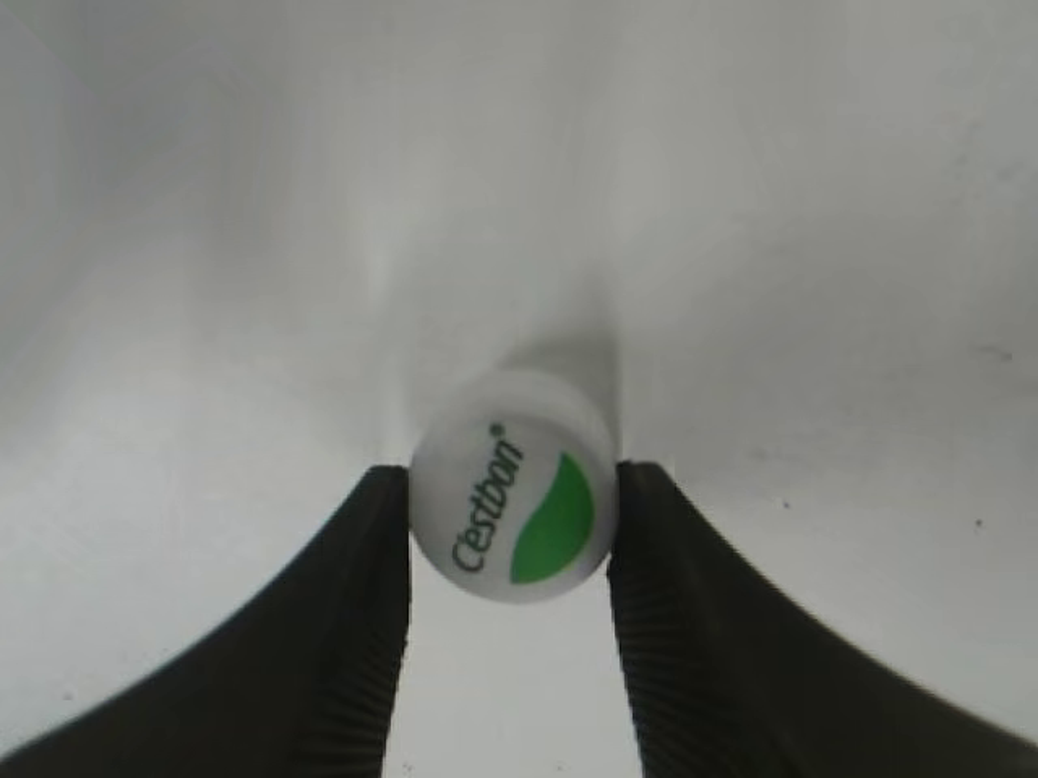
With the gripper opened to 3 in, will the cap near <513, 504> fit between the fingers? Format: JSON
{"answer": true}
